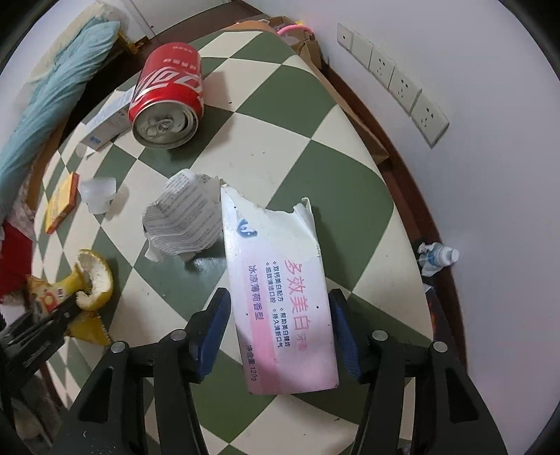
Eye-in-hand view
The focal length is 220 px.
How much distance separates the camera from the point at (398, 133)?
1) 0.249 m
2) 0.447 m
2
Find which of the point at (439, 228) and the point at (184, 252) lies farther from the camera.
1) the point at (184, 252)
2) the point at (439, 228)
2
Does the gap between the lens and the point at (176, 124) exceed 0.09 m?
1) No
2) Yes
2
Find the depth of the point at (362, 281).
1) 0.066 m
2) 0.124 m
3) 0.019 m
4) 0.035 m
2
camera to the point at (261, 108) distance pls
1) 0.275 m
2) 0.828 m
3) 0.477 m
4) 0.159 m
4
the depth at the point at (304, 180)?
1) 0.141 m
2) 0.065 m
1
